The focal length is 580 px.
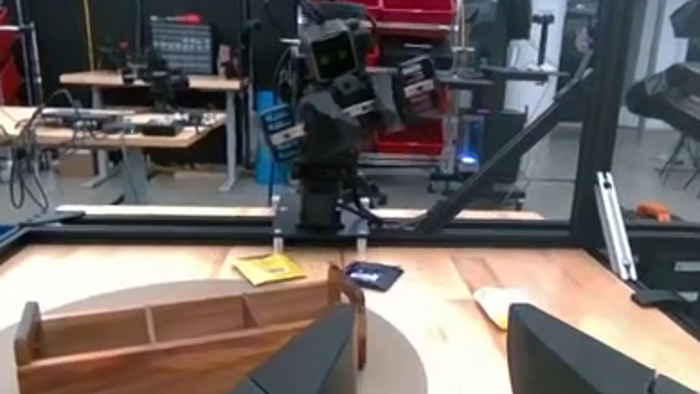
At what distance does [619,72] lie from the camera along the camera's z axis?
726mm

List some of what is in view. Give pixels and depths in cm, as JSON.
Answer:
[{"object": "tray", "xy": [179, 360], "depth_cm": 40.7}]

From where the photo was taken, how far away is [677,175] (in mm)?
3903

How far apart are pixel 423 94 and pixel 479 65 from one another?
350.8 centimetres

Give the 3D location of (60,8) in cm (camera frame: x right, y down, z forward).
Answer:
(-206.3, -134.3, 435.1)

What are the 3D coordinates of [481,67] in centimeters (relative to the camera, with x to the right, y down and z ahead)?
(87.9, -85.8, 389.2)

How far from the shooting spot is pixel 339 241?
76.6cm

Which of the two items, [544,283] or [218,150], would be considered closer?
[544,283]

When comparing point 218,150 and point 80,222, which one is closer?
point 80,222

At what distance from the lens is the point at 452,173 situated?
3.945m

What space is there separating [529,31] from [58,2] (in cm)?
333.8

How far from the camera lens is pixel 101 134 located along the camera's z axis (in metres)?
1.947

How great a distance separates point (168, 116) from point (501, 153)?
165.9 centimetres

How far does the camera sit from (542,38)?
4059 mm

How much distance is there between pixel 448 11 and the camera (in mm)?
4056

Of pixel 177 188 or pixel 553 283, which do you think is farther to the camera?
pixel 177 188

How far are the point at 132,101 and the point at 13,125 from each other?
163.0 centimetres

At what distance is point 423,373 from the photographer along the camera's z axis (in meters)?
0.464
